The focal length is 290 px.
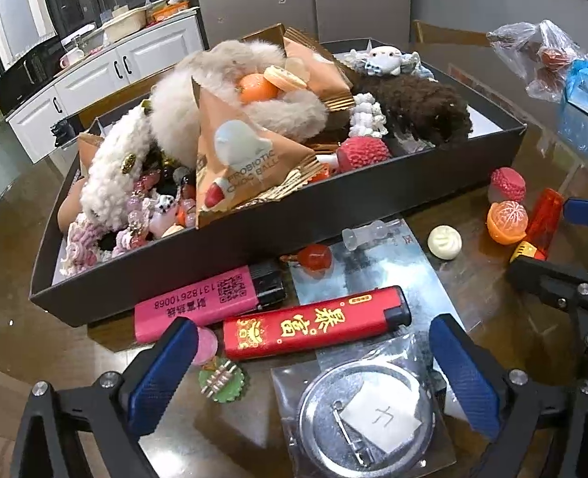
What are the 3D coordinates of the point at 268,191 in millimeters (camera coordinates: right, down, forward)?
(-10, -19, 112)

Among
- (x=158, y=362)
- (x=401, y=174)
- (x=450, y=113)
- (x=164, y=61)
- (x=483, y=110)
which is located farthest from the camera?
(x=164, y=61)

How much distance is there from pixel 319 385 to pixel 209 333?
0.055 metres

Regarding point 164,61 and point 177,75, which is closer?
point 177,75

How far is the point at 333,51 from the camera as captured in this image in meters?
0.259

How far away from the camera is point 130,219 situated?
0.120m

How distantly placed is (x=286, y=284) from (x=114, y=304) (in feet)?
0.306

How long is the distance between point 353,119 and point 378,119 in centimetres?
1.4

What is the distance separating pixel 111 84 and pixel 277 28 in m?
1.324

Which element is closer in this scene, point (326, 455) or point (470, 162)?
point (326, 455)

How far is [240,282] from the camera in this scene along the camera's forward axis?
131 millimetres

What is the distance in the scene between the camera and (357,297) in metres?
0.116

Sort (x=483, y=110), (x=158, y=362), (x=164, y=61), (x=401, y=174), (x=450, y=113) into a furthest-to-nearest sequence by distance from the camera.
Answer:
(x=164, y=61) > (x=483, y=110) > (x=401, y=174) > (x=450, y=113) > (x=158, y=362)

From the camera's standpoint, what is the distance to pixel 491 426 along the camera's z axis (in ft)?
0.166

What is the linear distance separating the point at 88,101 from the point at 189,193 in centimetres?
167.1

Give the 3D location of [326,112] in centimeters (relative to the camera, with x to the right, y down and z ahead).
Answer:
(1.5, -6.2, 13.0)

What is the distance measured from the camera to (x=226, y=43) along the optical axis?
13.5 centimetres

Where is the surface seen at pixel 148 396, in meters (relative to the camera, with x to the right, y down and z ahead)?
(-0.045, 0.047, 0.068)

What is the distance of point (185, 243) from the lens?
11.3cm

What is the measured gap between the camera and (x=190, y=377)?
0.382 ft

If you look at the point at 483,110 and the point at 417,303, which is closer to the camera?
the point at 417,303

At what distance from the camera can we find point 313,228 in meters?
0.134

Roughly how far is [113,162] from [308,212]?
0.342ft
